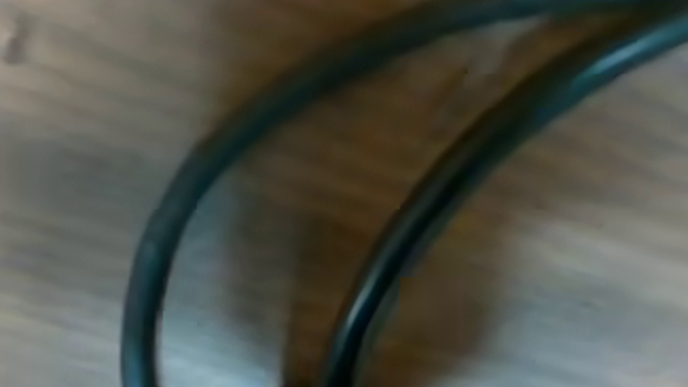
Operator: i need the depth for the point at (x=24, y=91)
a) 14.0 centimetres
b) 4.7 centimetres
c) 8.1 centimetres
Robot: c) 8.1 centimetres
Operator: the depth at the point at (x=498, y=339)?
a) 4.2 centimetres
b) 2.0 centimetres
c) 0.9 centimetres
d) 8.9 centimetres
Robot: d) 8.9 centimetres
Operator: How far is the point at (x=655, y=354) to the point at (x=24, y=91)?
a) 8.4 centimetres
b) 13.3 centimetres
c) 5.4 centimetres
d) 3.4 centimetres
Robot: a) 8.4 centimetres
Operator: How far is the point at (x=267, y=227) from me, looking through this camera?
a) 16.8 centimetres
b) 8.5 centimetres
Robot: b) 8.5 centimetres
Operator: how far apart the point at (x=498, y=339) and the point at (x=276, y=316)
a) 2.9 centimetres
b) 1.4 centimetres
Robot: a) 2.9 centimetres
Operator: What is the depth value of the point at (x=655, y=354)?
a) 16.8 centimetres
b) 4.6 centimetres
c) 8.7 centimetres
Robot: c) 8.7 centimetres
